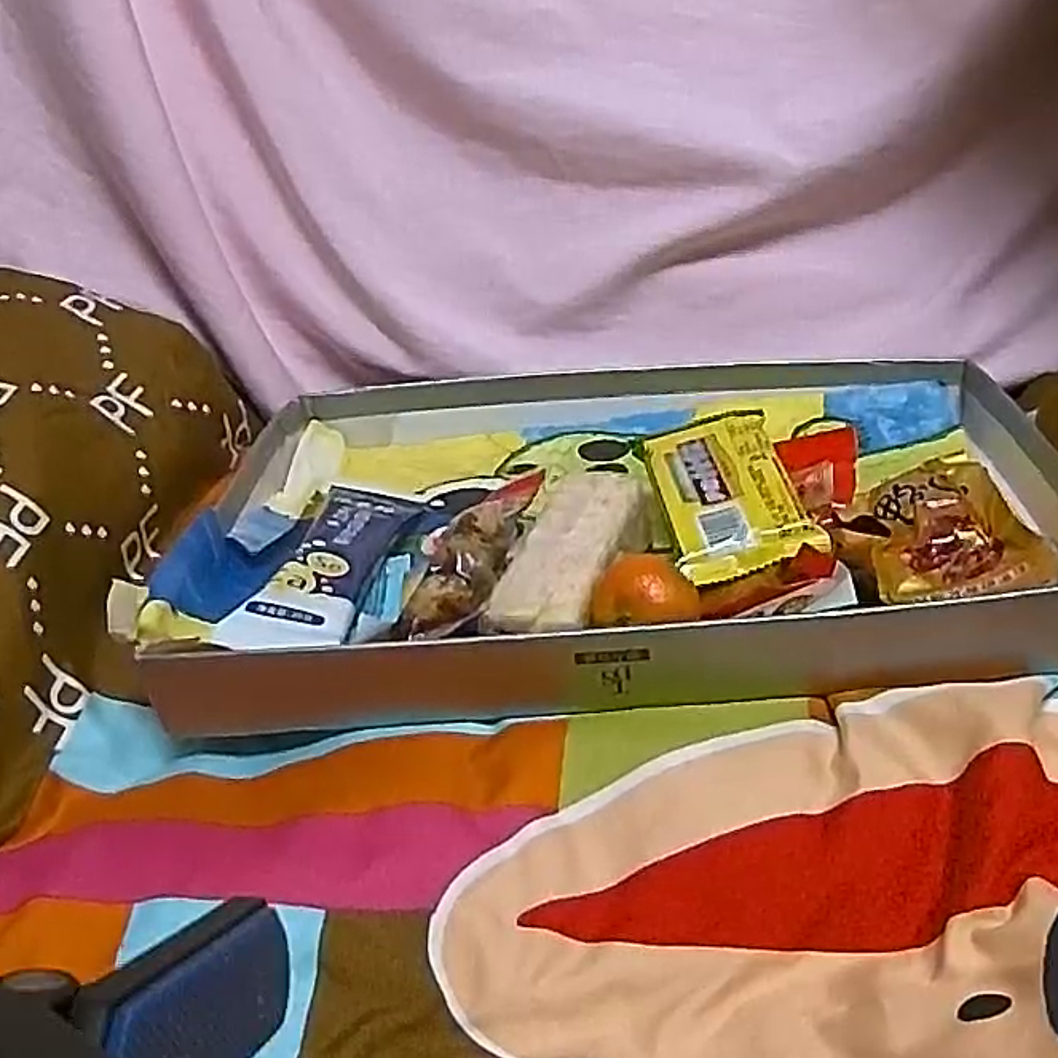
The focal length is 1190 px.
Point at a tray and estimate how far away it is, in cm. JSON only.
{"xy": [643, 677], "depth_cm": 38.6}
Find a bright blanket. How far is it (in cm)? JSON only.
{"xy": [979, 873], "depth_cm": 32.8}
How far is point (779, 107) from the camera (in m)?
0.586
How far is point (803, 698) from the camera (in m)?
0.396
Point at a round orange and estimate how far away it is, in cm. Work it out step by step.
Location: (647, 589)
Edge pixels: (594, 592), (691, 585)
Apparent size = sqrt((691 - 594)**2 + (592 - 585)**2) = 97 px
Real size ~ 3.3 cm
Depth = focal length * real size / apparent size = 1190 * 3.3 / 97 = 40.5 cm
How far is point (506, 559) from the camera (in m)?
0.446
